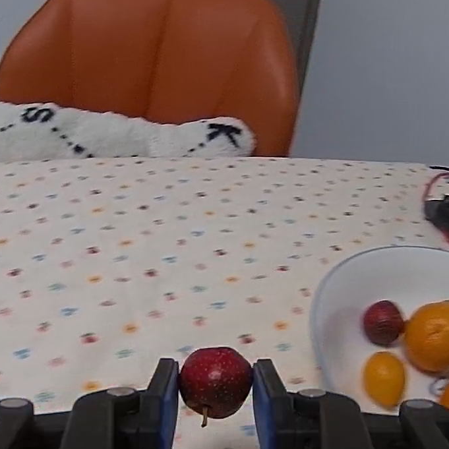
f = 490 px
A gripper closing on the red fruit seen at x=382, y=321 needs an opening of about 1.0 inches.
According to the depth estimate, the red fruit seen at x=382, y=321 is 10.4 inches from the camera.
